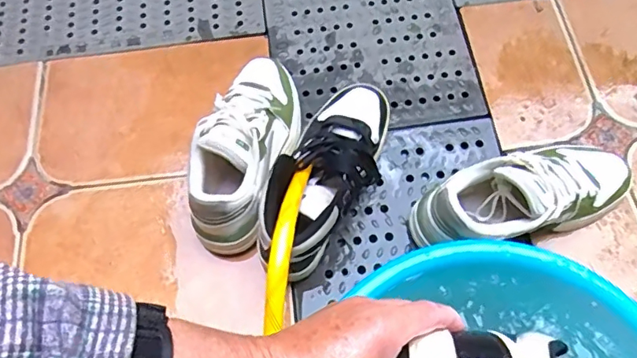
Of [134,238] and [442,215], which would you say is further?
[134,238]

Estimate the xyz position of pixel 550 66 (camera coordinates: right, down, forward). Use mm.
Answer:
(332, -161, 735)

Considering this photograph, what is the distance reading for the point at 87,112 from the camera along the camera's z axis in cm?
76.6

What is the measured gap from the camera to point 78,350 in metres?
0.24

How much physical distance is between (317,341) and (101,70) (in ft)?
2.18

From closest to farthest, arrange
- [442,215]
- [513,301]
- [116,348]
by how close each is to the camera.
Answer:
[116,348] < [513,301] < [442,215]

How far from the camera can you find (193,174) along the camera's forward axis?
0.59 meters

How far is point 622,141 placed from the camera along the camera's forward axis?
0.68 metres

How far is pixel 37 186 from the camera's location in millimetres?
707

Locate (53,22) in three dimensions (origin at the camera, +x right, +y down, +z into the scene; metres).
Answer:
(-0.443, -0.262, 0.863)

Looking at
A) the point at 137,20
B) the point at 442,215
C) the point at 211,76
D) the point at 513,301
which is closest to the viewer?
the point at 513,301

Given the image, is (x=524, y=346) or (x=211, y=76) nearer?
(x=524, y=346)

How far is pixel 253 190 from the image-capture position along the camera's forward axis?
59.3 cm

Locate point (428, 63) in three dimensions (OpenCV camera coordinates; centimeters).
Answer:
(16.2, -17.0, 75.8)

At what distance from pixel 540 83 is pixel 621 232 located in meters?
0.23

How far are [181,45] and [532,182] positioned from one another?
0.56m

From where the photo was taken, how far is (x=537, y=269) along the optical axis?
1.602 ft

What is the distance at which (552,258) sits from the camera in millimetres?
480

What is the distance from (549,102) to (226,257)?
484 mm

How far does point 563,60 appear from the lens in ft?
2.42

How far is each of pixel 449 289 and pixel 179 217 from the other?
0.35 metres

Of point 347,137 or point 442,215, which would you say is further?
point 347,137

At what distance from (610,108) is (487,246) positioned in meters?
0.35
